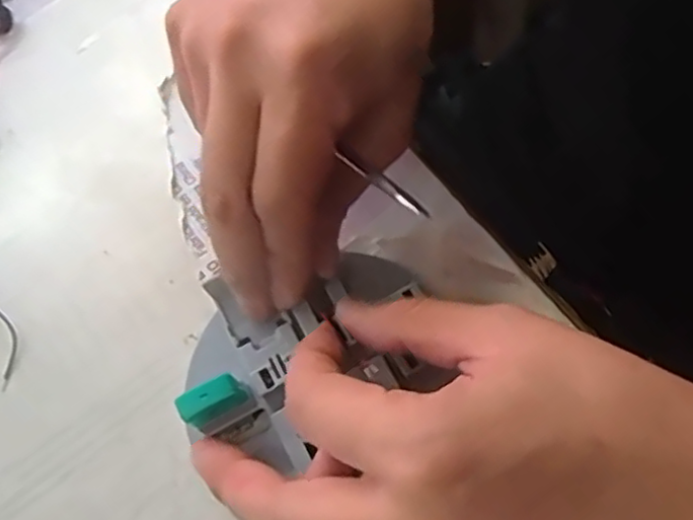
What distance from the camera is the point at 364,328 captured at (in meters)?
0.227

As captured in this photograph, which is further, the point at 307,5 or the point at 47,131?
the point at 47,131

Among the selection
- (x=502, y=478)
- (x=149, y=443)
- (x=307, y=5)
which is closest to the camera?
(x=502, y=478)

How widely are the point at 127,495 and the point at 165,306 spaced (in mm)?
73

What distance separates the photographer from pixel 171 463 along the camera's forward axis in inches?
10.42

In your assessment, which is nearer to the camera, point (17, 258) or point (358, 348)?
point (358, 348)

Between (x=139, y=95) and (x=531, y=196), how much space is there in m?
0.223

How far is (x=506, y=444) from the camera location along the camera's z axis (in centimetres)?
16.6

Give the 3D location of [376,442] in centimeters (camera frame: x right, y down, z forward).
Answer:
(0.8, 4.6, 17.2)

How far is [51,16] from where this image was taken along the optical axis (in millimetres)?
354

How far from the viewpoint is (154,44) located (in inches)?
13.16

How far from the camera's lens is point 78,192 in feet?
1.040

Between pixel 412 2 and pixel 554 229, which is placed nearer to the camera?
pixel 412 2

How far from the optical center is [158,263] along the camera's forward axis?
297 millimetres

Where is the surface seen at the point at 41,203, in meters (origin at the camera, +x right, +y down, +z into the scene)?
(-0.131, -0.024, 0.316)

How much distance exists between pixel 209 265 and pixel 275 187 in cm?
8.8

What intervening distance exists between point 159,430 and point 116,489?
25 millimetres

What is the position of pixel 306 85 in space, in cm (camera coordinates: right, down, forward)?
(-1.1, -5.2, 20.7)

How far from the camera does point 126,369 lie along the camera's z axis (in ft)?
0.924

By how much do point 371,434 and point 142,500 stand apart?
127 millimetres

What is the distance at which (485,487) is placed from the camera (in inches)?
6.46

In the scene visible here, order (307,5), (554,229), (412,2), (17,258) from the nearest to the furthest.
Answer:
1. (307,5)
2. (412,2)
3. (17,258)
4. (554,229)

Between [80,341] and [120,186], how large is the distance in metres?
0.070
